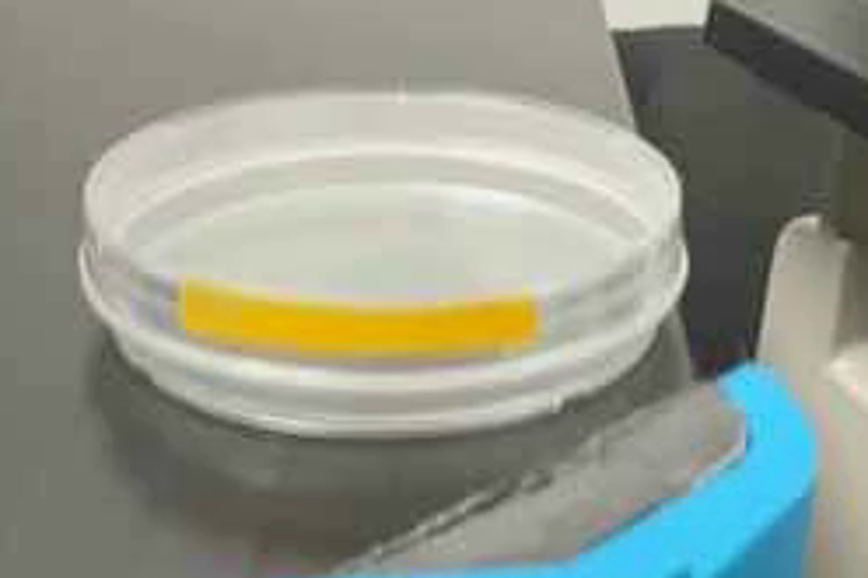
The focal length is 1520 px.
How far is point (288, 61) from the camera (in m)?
0.373
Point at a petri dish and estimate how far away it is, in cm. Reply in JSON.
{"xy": [323, 260], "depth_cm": 25.7}
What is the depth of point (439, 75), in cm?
37.0
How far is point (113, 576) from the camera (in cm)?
17.9
